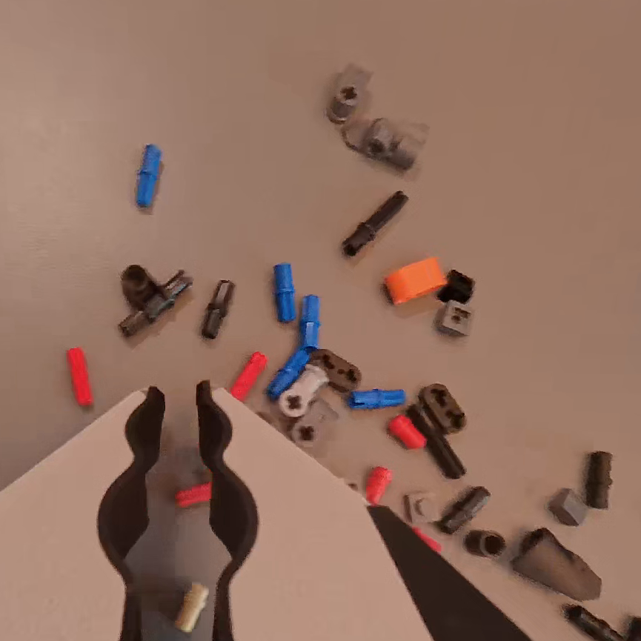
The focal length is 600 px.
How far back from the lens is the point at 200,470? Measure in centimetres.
15.5 cm

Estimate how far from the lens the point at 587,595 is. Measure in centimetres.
16.9 cm

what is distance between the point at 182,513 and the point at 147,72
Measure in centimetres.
12.8 cm

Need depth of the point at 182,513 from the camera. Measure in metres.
0.150 m

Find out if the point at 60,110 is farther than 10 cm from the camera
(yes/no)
Yes

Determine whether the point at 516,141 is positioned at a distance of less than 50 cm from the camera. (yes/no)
Yes

